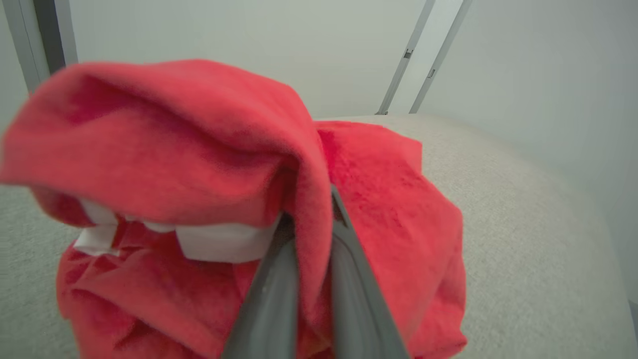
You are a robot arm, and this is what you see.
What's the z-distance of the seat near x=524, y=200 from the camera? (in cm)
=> About 36.2 centimeters from the camera.
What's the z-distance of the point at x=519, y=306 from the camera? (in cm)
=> About 18.6 centimeters from the camera.
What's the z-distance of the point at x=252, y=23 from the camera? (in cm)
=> About 55.1 centimeters from the camera.
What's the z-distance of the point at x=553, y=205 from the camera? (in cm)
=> About 38.3 centimeters from the camera.
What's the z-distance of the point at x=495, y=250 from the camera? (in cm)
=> About 23.6 centimeters from the camera.
